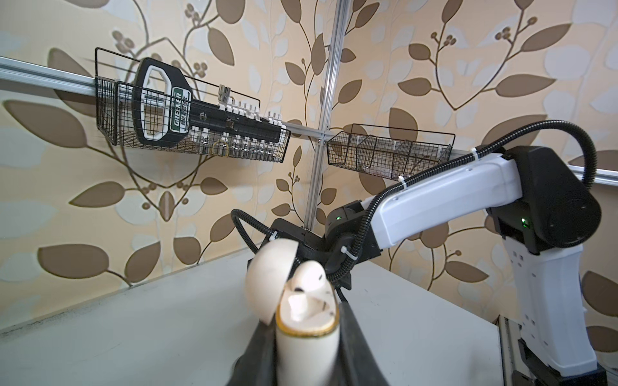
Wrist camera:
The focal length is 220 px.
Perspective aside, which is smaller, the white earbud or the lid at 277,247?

white earbud

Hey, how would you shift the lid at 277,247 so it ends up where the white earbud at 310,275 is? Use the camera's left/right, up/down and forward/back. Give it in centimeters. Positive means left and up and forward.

(-1.3, -1.0, -0.4)

